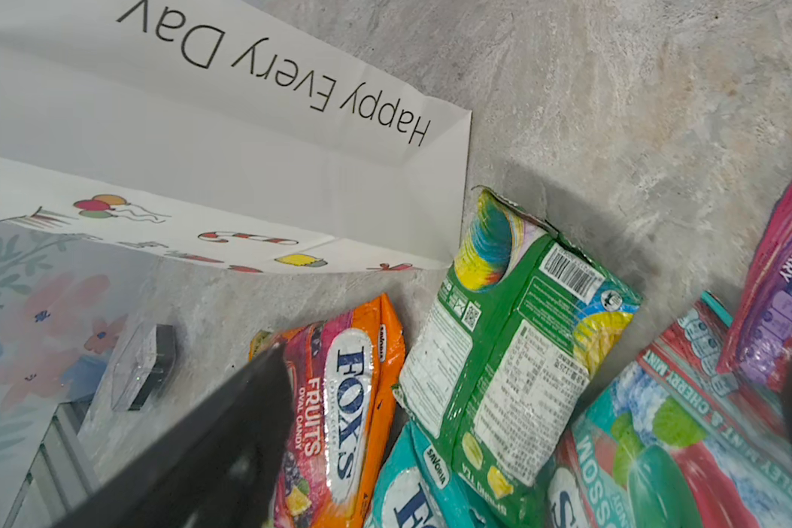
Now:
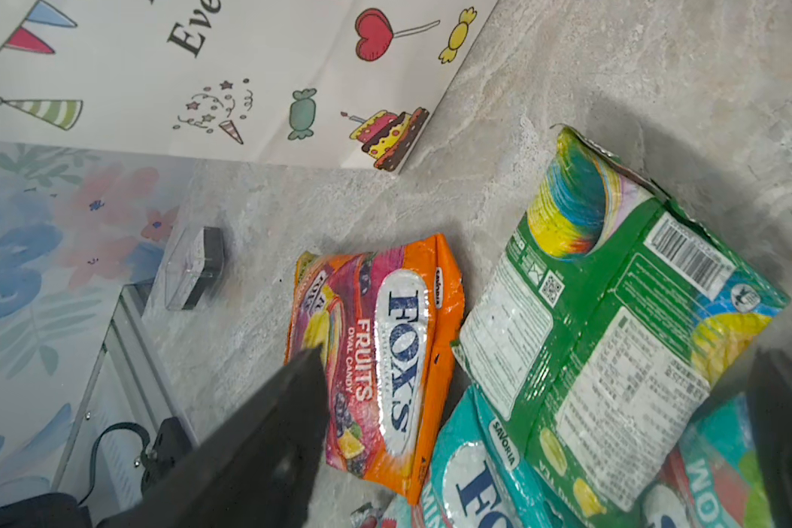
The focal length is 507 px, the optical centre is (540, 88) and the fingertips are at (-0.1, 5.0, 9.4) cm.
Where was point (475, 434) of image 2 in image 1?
[411, 462]
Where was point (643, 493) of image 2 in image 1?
[543, 470]
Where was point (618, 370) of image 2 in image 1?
[520, 369]
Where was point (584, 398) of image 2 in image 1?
[494, 398]
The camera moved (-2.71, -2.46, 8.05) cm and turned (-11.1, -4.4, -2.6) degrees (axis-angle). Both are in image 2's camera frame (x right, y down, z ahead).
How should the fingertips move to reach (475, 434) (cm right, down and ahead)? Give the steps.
In image 1: (411, 462)
Lens distortion: small
Without the rotation = (411, 462) rotated by (11.1, 4.4, 2.6) degrees = (451, 319)
Parallax in y = 319 - 434 = -115 px
Pixels from centre = 319 - 88 = 231 px
Depth = (focal length × move down - pixels from centre × move ahead) / parallax = (507 × (-2.46) - 231 × 8.05) / (-115) = (-1247.22 - 1859.55) / (-115) = -3106.77 / (-115) = 27.0 cm
Right of the camera ≈ -3.4 cm
Down from the camera ≈ 17.3 cm
Offset = (right, down, depth) - fingertips = (-3.4, 17.3, 27.0) - (-0.1, 5.0, 9.4) = (-3.3, 12.3, 17.6) cm
Would closing now pinch that exact spot? no
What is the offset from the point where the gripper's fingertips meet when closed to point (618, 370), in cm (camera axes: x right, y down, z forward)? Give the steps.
In image 1: (520, 369)
Lens distortion: small
Without the rotation = (520, 369) rotated by (11.1, 4.4, 2.6) degrees = (550, 251)
Parallax in y = 251 - 370 = -119 px
Pixels from centre = 251 - 88 = 163 px
Depth = (focal length × move down - pixels from centre × move ahead) / parallax = (507 × (-2.46) - 163 × 8.05) / (-119) = (-1247.22 - 1312.15) / (-119) = -2559.37 / (-119) = 21.5 cm
Right of the camera ≈ 3.3 cm
Down from the camera ≈ 11.2 cm
Offset = (right, down, depth) - fingertips = (3.3, 11.2, 21.5) - (-0.1, 5.0, 9.4) = (3.4, 6.2, 12.1) cm
Would closing now pinch that exact spot? no
